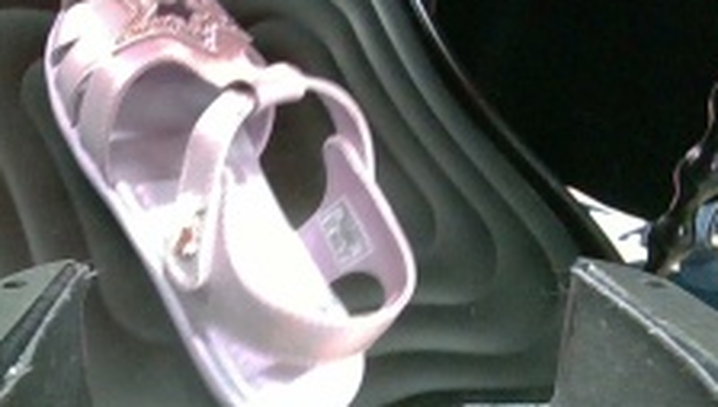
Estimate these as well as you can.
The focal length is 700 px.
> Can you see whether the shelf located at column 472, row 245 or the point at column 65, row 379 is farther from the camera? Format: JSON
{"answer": "shelf located at column 472, row 245"}
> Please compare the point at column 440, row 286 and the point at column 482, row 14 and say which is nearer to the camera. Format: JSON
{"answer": "point at column 440, row 286"}
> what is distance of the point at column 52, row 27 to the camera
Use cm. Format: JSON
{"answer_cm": 26}
